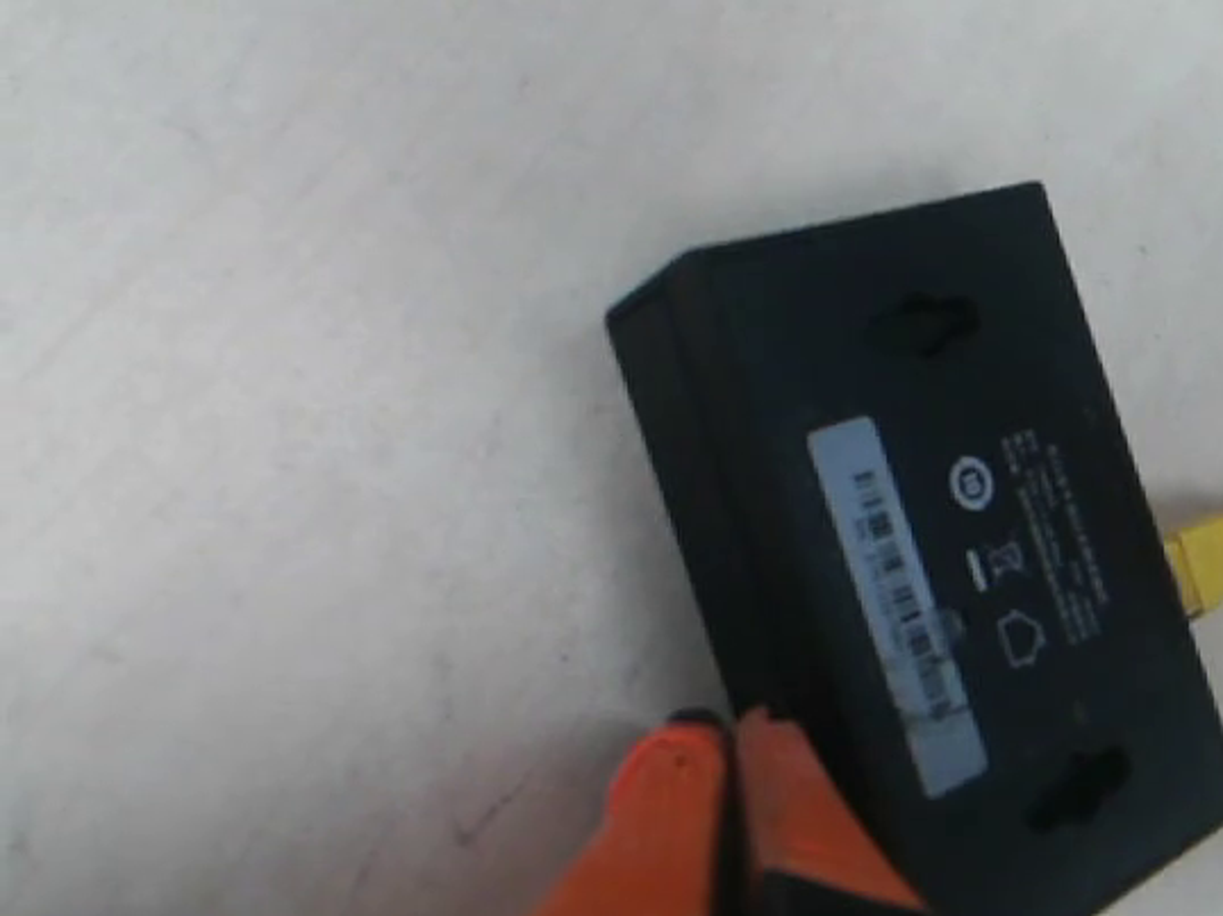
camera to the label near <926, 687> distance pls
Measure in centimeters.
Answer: 11.1 centimeters
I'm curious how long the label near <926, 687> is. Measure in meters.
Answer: 0.038 meters
